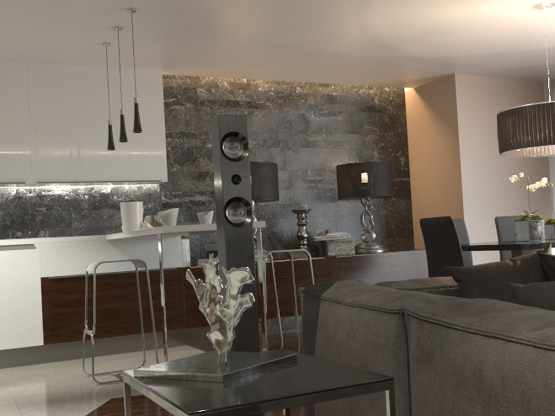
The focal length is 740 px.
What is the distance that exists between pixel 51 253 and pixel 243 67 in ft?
7.81

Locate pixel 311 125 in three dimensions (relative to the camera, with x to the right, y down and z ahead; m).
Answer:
(0.37, -0.89, 7.95)

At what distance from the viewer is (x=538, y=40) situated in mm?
6305

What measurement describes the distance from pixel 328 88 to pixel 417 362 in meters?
6.53

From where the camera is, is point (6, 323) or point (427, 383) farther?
point (6, 323)

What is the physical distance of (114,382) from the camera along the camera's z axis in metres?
5.03

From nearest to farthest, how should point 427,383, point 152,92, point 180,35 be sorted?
point 427,383 → point 180,35 → point 152,92

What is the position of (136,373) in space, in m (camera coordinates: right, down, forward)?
(-0.34, 0.40, 1.85)

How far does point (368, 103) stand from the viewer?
27.1 ft

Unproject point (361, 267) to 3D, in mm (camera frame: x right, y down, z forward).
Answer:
(833, 588, 7288)

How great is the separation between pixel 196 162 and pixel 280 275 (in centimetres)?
144

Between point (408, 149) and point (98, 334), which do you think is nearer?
point (98, 334)

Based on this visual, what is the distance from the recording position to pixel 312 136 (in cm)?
795

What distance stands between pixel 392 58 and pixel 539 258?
436cm

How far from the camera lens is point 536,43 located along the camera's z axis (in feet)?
21.1

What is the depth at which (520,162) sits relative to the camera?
7916 mm

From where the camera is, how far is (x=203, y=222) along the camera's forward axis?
526cm

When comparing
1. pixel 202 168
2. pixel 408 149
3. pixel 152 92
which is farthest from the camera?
pixel 408 149

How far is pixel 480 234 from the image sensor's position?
7.58 meters

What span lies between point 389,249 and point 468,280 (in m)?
5.55

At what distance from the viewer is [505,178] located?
7801 millimetres

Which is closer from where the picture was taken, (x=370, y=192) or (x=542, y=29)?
(x=542, y=29)

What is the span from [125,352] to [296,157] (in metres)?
2.71
